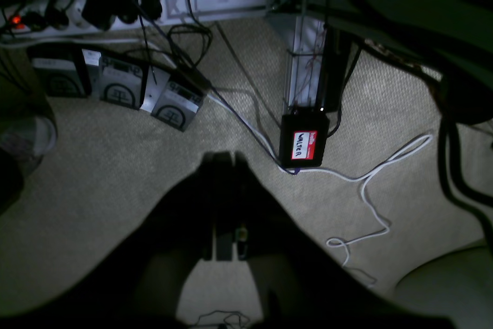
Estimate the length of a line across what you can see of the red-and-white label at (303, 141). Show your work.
Physical size ≈ 6.8 cm
Edges: (302, 159), (305, 130)
Size in pixels = √((305 - 302)² + (159 - 130)²) = 29 px
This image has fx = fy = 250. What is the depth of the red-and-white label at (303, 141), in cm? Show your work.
Distance from the camera = focal length × physical size / size in pixels = 250 × 6.8 / 29 = 58.6 cm
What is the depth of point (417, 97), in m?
0.579
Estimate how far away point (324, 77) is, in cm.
47.2
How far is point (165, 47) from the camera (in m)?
0.500
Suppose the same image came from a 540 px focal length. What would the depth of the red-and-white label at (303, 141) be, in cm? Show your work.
Distance from the camera = focal length × physical size / size in pixels = 540 × 6.8 / 29 = 126.6 cm
